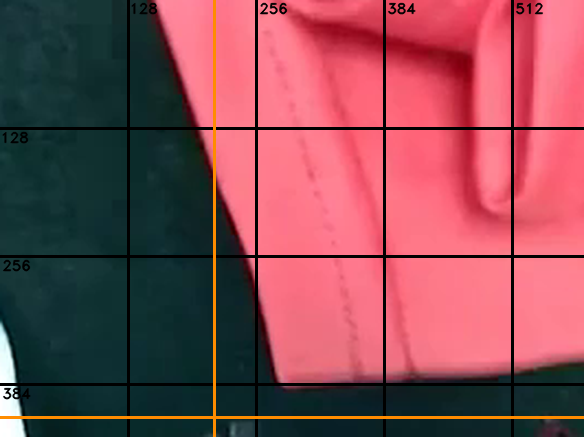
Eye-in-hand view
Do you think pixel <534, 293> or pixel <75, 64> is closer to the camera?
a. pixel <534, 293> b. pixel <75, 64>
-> b
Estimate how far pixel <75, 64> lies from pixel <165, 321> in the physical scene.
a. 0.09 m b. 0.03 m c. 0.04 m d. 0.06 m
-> c
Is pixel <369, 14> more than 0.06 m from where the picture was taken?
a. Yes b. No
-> a
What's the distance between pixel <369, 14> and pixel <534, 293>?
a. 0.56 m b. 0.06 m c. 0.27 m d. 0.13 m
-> b
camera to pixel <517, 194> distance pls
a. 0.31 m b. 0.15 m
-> b
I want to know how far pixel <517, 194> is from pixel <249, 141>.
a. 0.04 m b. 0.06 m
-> a
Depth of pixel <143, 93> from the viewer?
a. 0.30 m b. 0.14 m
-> b
